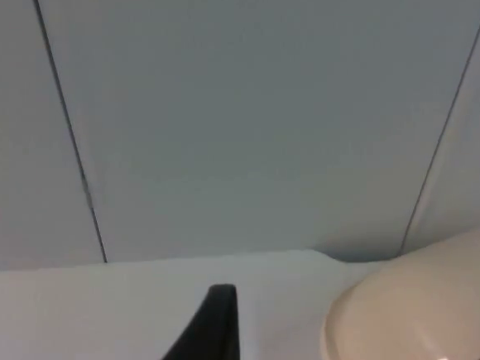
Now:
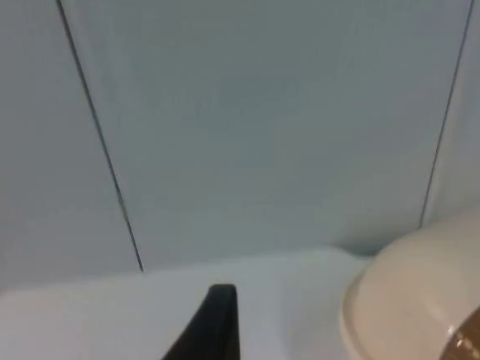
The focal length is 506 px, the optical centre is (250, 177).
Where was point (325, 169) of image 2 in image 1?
[313, 168]
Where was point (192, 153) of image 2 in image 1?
[169, 141]
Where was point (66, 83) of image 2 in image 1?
[28, 53]
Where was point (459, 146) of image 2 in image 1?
[457, 152]
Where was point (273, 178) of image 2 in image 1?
[256, 174]
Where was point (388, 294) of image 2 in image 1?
[378, 319]
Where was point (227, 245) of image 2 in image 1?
[200, 241]
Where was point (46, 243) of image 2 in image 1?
[0, 229]
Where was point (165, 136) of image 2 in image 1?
[140, 120]
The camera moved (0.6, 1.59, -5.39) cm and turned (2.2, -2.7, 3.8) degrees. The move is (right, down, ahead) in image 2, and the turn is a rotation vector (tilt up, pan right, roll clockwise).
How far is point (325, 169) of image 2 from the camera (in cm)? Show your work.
In image 1: (313, 168)
Lens distortion: small
Without the rotation = (313, 168) rotated by (-2.2, 2.7, -3.8) degrees = (337, 182)
Parallax in y = 182 − 169 = 13 px
Pixels from centre = 182 − 177 = 5 px
Depth = (focal length × move down − pixels from centre × move ahead) / parallax = (506 × 1.59 − 5 × (-5.39)) / 13 = (804.54 − (-26.95)) / 13 = 831.49 / 13 = 64.0 cm
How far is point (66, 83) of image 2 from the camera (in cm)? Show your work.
In image 1: (28, 53)
Lens distortion: small
Without the rotation = (28, 53) rotated by (-2.2, 2.7, -3.8) degrees = (51, 89)
Parallax in x = 51 − 66 = -15 px
Pixels from centre = 51 − 250 = -199 px
Depth = (focal length × move right − pixels from centre × move ahead) / parallax = (506 × 0.6 − (-199) × (-5.39)) / (-15) = (303.6 − 1072.61) / (-15) = -769.01 / (-15) = 51.3 cm
